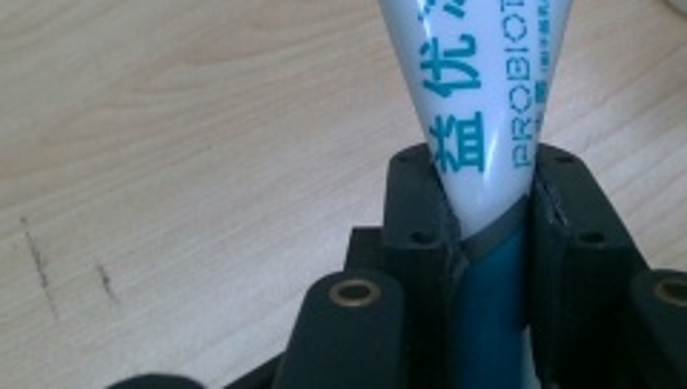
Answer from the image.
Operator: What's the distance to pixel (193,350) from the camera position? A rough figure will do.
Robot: 9 inches
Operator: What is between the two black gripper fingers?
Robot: A white and teal tube
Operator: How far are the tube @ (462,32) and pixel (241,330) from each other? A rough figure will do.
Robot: 7 inches
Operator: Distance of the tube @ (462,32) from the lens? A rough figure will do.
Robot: 3 inches
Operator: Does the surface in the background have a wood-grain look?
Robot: Yes, it has a light wood-grain pattern.
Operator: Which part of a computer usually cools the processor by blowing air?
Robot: The fan
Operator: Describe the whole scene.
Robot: A black gripper holds a tube with teal printing over a light wood-grain surface. The surface has a few dark scuff marks on the left. Part of another object is just visible in the top right corner.
